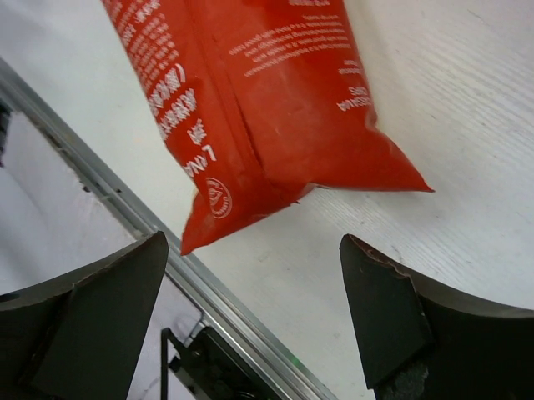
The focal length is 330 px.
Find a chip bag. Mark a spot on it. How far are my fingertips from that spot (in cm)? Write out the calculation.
Where the fingertips would meet: pixel (253, 241), depth ≈ 14.9 cm
Chip bag: pixel (254, 83), depth ≈ 16.9 cm
Ahead = object depth - fingertip depth = 16.9 - 14.9 = 2.0 cm
Right of the fingertips ≈ 0.0 cm
Down from the fingertips ≈ -7.9 cm
Total distance = √(ahead² + right² + down²) = √(2.0² + 0.0² + (-7.9)²) = 8.1 cm
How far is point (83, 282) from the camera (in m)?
0.09
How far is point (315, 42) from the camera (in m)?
0.17
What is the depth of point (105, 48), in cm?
33.1
